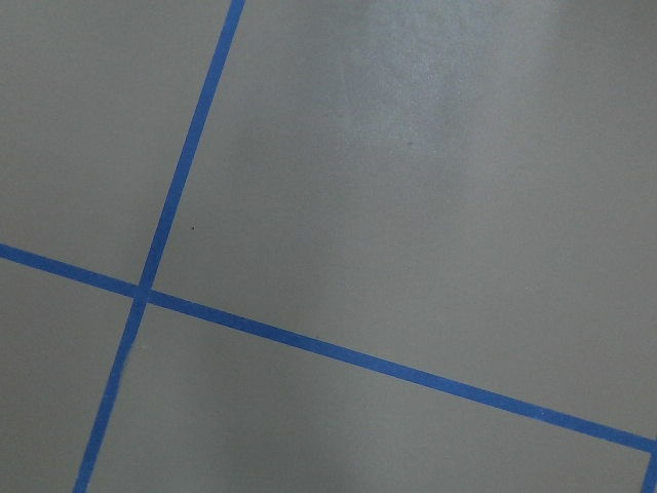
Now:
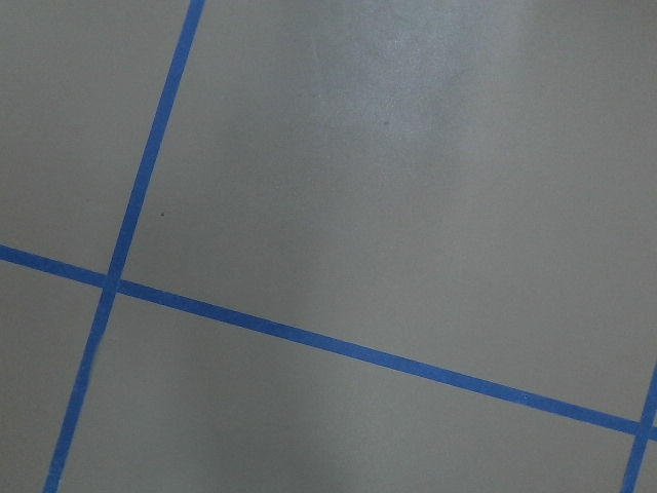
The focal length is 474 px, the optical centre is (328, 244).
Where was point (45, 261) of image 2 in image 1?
[79, 271]
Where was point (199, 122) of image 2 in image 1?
[230, 140]
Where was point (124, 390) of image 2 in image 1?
[152, 397]
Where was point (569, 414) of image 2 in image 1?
[585, 430]
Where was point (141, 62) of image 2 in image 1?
[175, 81]
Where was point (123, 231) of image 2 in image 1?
[155, 243]
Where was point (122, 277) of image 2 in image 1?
[153, 288]
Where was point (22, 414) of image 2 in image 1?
[53, 418]
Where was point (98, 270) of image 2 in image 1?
[129, 281]
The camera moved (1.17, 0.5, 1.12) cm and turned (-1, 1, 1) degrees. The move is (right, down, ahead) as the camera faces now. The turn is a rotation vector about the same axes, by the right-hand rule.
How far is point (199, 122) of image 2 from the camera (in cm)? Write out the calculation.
In image 1: (230, 140)
Lens distortion: small
Corrected for the turn = (230, 140) rotated by (1, -1, -1) degrees = (219, 133)
Disparity in x = 219 - 199 = 20 px
Pixels from centre = 219 - 328 = -109 px
Depth = (focal length × move right - pixels from centre × move ahead) / disparity = (474 × 1.17 - (-109) × 1.12) / 20 = (554.58 - (-122.08)) / 20 = 676.66 / 20 = 33.8 cm
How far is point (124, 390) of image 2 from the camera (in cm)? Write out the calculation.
In image 1: (152, 397)
Lens distortion: small
Corrected for the turn = (152, 397) rotated by (1, -1, -1) degrees = (146, 392)
Disparity in x = 146 - 124 = 22 px
Pixels from centre = 146 - 328 = -182 px
Depth = (focal length × move right - pixels from centre × move ahead) / disparity = (474 × 1.17 - (-182) × 1.12) / 22 = (554.58 - (-203.84)) / 22 = 758.42 / 22 = 34.5 cm
